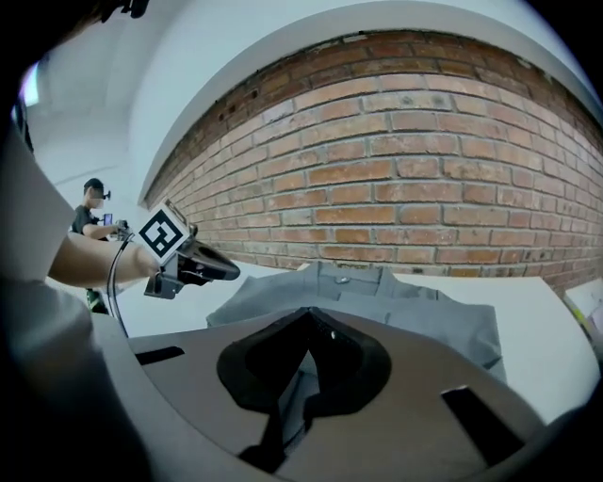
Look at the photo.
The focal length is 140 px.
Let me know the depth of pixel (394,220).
That's 35 centimetres.
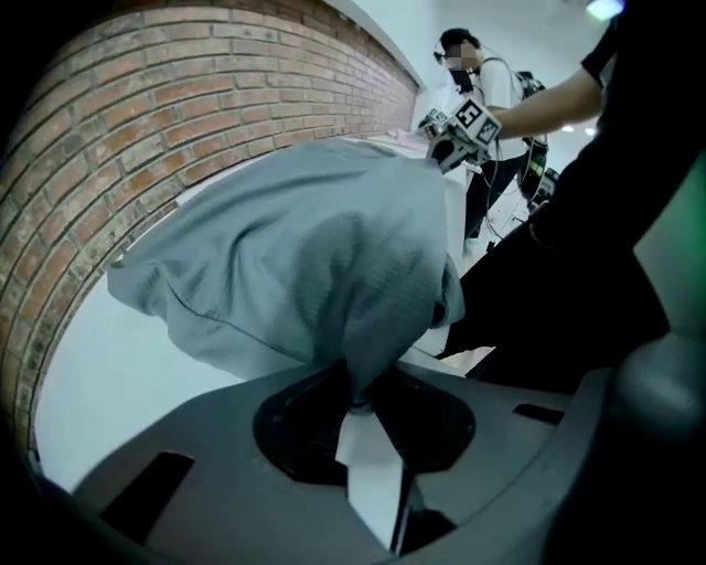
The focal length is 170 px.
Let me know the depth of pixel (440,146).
That's 31 centimetres.
